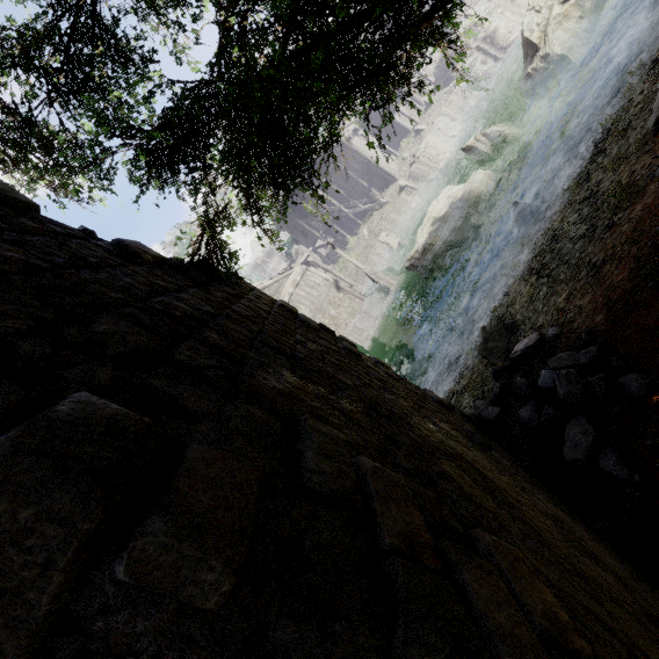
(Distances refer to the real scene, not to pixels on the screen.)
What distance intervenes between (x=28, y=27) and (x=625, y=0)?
23.7 meters

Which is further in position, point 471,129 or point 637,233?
point 471,129

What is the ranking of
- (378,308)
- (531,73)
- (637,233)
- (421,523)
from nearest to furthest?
(421,523), (637,233), (531,73), (378,308)

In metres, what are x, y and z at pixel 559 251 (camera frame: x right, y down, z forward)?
(6.13, -2.07, 9.67)

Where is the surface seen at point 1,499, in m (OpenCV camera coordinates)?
(-0.79, 0.41, 0.92)

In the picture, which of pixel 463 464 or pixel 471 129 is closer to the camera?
pixel 463 464

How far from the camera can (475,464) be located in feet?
12.9

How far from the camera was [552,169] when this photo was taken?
46.1ft

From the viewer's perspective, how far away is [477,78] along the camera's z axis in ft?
112

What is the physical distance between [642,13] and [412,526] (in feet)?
70.6

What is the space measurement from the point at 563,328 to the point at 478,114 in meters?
28.9

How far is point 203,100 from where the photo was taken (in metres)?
3.96

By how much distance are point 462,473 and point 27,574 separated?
3.16 m

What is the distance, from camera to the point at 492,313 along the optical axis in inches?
468

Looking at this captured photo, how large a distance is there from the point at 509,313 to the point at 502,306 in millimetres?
815

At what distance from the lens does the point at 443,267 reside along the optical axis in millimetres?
20693

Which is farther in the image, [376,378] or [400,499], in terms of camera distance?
[376,378]

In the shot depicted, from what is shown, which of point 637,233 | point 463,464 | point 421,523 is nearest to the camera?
point 421,523

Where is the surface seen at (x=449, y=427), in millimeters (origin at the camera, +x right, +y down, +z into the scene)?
(1727, 1407, 5192)

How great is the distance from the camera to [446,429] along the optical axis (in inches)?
189

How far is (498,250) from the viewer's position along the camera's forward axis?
1511cm

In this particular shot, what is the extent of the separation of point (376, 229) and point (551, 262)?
29.1 m

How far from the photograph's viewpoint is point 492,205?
1887cm
